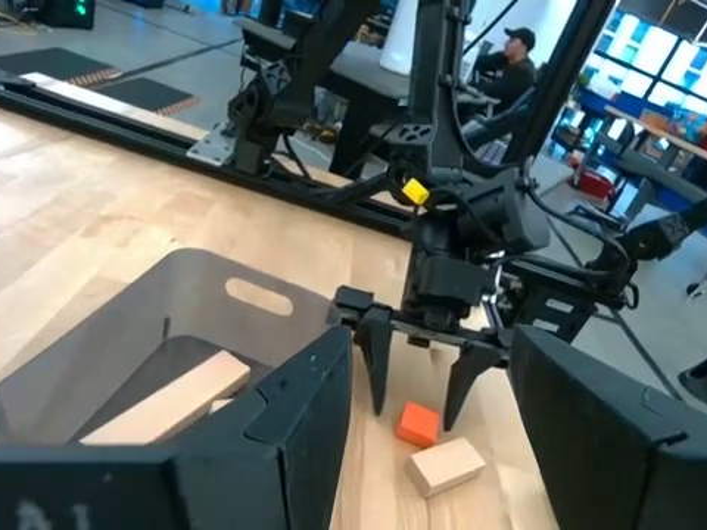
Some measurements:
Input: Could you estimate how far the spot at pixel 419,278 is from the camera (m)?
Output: About 0.411 m
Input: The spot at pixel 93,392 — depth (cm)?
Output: About 31.1 cm
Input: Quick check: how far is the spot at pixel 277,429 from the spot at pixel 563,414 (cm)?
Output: About 4.8 cm
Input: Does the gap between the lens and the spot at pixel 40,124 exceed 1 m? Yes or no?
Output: No
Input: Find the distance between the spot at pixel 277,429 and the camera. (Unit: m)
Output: About 0.062 m
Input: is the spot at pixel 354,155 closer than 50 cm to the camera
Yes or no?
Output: No
